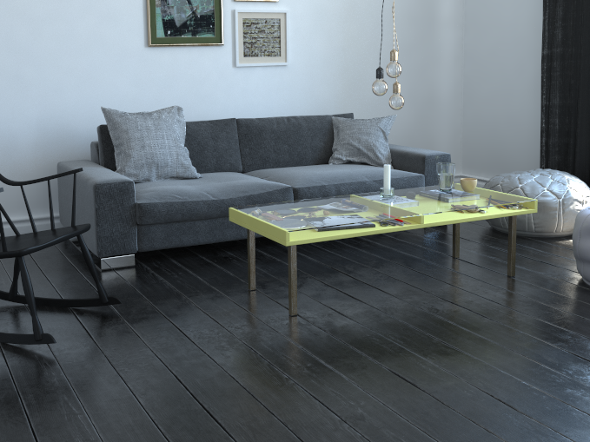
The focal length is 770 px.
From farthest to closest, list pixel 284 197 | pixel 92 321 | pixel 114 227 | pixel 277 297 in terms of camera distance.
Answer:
pixel 284 197 → pixel 114 227 → pixel 277 297 → pixel 92 321

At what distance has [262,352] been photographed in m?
2.97

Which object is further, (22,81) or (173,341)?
(22,81)

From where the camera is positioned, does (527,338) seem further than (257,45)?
No

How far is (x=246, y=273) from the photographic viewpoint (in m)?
4.02

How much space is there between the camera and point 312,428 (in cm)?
237

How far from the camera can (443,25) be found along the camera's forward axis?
626cm

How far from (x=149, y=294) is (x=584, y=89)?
10.8ft

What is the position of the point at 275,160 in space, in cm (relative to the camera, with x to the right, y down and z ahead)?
(-14, -42, 524)

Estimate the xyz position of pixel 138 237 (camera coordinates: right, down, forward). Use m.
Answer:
(-0.85, 0.09, 4.15)

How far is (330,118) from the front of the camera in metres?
5.49

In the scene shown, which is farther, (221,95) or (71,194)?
(221,95)

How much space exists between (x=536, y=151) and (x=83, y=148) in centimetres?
333

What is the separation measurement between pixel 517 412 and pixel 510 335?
69cm

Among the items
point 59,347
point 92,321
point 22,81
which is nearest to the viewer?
point 59,347

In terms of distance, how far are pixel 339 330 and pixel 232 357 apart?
1.65ft

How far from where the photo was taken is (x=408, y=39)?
613 cm

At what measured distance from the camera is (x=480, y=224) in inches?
203

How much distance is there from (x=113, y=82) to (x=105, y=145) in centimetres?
56

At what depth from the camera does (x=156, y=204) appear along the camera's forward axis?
413cm

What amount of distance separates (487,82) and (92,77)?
3152mm

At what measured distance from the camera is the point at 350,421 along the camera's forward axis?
2.41 meters

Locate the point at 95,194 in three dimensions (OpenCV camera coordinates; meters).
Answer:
(-1.05, -0.14, 3.99)
